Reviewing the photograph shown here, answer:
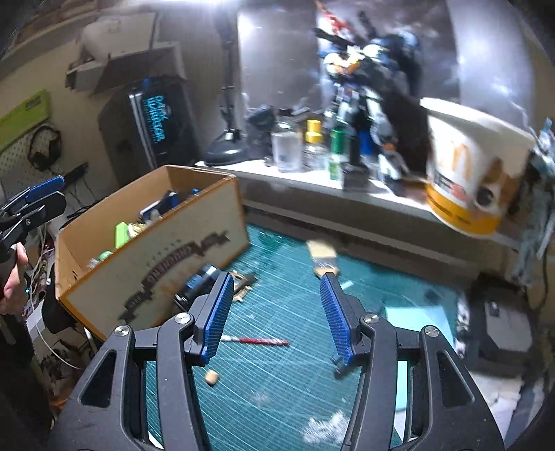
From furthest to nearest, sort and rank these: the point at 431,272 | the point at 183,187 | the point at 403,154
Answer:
the point at 183,187
the point at 431,272
the point at 403,154

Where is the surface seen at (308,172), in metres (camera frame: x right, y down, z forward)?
(0.057, -0.089, 0.364)

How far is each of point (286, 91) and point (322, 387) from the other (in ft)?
1.632

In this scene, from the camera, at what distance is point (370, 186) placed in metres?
0.302

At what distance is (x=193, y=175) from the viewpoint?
17.07 inches

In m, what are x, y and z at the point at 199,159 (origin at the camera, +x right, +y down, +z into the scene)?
(-0.229, -0.193, 0.595)

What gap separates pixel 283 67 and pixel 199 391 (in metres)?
0.563

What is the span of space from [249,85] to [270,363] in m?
0.475

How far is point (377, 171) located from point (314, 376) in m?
0.309

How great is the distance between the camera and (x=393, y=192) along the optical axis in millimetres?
285

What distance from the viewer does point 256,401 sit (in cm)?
19.4

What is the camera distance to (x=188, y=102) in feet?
1.686

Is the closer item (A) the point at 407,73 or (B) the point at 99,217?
(A) the point at 407,73

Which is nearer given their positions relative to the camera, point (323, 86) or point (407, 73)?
point (407, 73)

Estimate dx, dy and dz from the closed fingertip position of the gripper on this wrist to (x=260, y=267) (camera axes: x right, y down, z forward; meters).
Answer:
(-0.030, 0.045, 0.259)

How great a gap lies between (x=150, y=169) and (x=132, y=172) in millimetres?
345

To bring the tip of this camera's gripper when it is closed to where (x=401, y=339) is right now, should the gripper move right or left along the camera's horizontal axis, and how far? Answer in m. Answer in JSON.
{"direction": "right", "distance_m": 0.048}

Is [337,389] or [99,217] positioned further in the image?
[99,217]

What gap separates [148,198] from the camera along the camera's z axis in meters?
0.475

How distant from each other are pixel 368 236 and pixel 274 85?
353mm

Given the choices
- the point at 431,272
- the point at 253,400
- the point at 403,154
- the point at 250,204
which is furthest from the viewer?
the point at 250,204

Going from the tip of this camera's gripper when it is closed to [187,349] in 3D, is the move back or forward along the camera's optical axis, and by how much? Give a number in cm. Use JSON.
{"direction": "back", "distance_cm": 6.6}

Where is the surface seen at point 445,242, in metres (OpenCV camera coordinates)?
(0.319, 0.035, 0.309)

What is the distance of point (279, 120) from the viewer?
34.6cm

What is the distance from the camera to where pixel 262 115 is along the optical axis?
0.350 meters

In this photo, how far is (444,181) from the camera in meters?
0.194

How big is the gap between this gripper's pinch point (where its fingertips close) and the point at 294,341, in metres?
0.186
